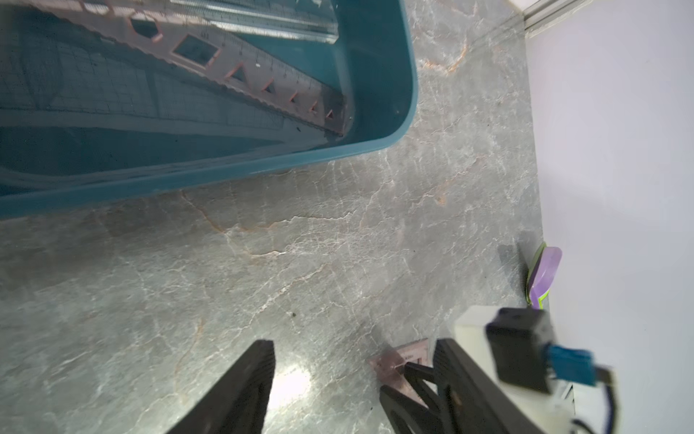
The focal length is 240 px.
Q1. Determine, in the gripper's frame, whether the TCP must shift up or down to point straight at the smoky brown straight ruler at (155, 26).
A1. Up.

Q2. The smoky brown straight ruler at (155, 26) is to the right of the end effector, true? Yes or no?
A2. No.

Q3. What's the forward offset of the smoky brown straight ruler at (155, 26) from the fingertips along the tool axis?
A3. 10.8 centimetres.

